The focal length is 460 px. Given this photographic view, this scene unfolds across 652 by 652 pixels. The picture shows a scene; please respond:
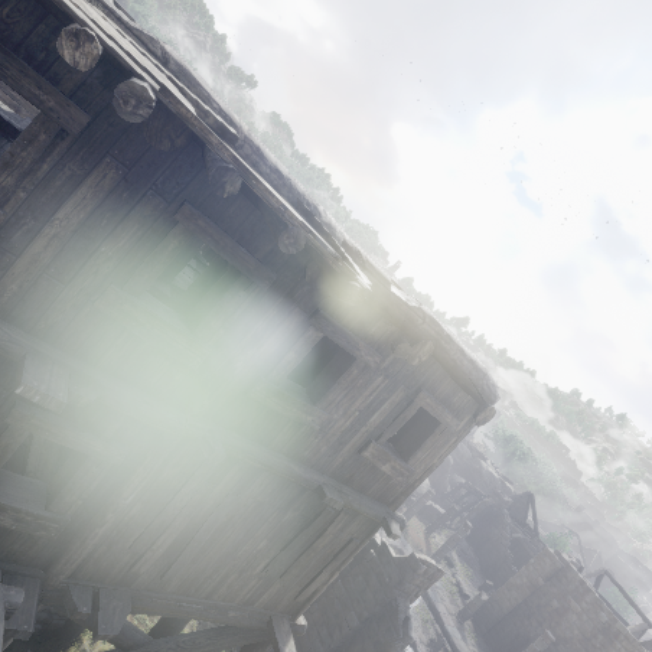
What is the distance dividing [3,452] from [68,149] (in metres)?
3.26

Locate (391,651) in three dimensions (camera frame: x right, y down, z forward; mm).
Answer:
(1757, 8771, 12746)

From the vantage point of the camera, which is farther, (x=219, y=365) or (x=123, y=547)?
(x=123, y=547)

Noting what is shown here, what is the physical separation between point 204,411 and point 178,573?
106 inches

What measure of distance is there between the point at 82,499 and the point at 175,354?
7.34 feet

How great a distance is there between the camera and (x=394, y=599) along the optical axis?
13.4 metres

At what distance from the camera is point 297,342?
19.2 ft

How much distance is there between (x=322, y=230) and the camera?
16.3ft

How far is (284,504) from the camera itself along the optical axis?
7.13 meters

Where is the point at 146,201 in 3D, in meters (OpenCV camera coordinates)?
(-1.75, -1.22, 4.43)

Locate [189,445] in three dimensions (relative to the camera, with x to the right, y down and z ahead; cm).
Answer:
(-175, 150, 589)

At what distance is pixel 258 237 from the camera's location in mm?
5112

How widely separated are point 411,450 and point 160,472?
13.4ft

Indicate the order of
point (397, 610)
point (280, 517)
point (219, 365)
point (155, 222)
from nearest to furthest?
point (155, 222), point (219, 365), point (280, 517), point (397, 610)

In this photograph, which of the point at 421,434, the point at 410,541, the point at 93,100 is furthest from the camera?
the point at 410,541

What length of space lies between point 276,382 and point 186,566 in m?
3.25

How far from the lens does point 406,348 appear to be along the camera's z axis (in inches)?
256

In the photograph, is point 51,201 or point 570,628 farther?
point 570,628

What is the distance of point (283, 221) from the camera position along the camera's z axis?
392 cm

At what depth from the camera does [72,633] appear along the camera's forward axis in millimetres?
9427

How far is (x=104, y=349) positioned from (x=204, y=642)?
237 inches

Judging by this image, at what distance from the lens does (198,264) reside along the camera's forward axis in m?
13.2

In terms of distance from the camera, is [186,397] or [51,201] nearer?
[51,201]
